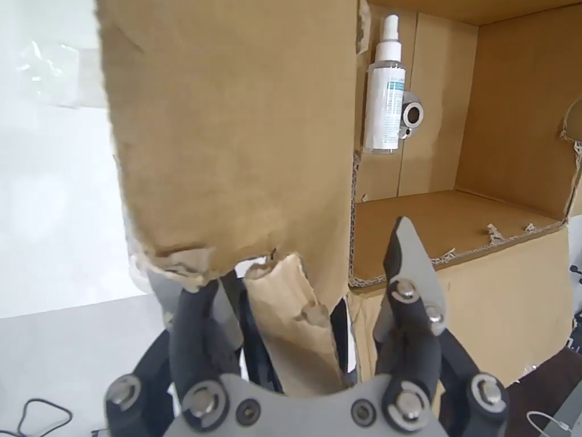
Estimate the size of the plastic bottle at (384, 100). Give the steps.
Real size ≈ 14.0 cm
Endpoints: (381, 153), (389, 15)
Size in the image = √((389 − 381)² + (153 − 15)²) = 138 px
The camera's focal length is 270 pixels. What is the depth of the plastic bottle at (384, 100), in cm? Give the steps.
Distance from the camera = focal length × real size / size in the image = 270 × 14.0 / 138 = 27.4 cm
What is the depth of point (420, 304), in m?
0.087
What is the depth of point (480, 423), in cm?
6.3
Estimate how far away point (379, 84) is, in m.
0.284
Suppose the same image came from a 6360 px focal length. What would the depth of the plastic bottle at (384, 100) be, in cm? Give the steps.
Distance from the camera = focal length × real size / size in the image = 6360 × 14.0 / 138 = 645.2 cm
